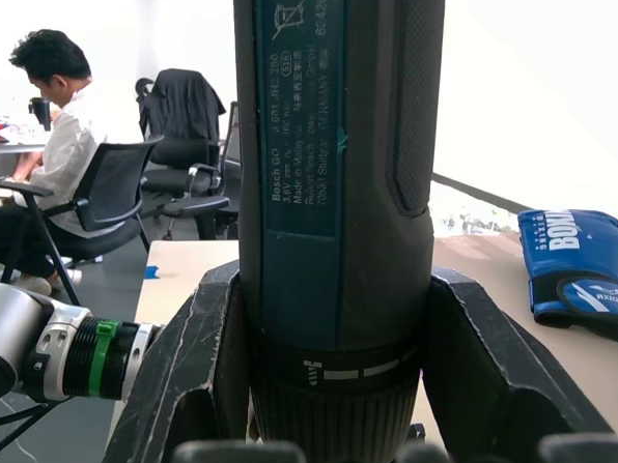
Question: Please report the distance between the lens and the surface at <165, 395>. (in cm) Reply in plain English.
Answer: About 5.7 centimetres from the camera.

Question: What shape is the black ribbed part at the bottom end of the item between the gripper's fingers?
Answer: Round, roughly cylindrical

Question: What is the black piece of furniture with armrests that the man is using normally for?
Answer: It is an office chair, used for sitting on while working at a desk.

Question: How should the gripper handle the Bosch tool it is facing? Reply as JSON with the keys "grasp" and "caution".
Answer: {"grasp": "Close the fingers evenly on both sides of the body and hold it firmly before lifting.", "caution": "Avoid squeezing too hard or dropping it, as it is a powered tool."}

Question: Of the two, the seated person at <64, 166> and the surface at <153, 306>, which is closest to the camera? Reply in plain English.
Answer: Going with the surface at <153, 306>.

